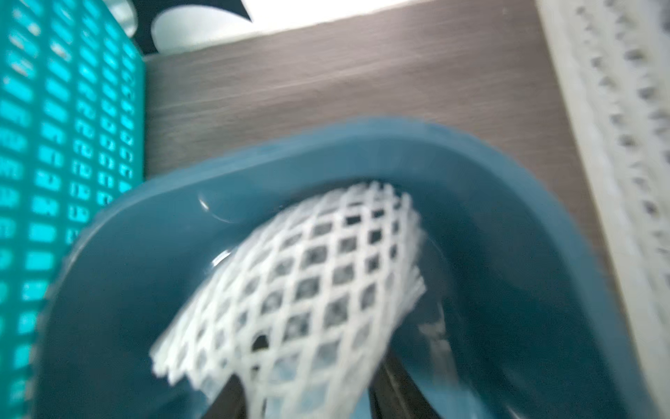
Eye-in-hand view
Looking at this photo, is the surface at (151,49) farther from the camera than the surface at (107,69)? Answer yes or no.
Yes

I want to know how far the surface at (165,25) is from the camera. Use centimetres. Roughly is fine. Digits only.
19

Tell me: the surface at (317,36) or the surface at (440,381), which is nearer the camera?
surface at (440,381)

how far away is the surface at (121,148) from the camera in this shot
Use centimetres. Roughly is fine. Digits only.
14

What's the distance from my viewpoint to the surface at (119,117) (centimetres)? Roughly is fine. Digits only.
14

